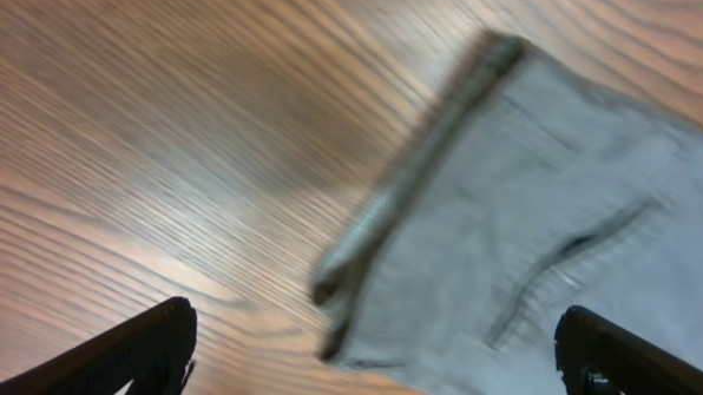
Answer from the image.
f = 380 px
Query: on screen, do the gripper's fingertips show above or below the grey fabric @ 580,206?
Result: Below.
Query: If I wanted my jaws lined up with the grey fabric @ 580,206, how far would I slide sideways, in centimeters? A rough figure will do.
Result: Right by 12 cm.
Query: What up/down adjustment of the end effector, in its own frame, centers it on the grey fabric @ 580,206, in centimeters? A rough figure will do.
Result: Down by 4 cm.
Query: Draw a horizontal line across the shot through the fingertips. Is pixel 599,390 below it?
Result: Yes.
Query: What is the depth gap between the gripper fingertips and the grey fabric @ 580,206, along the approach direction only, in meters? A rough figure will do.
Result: 0.13 m.
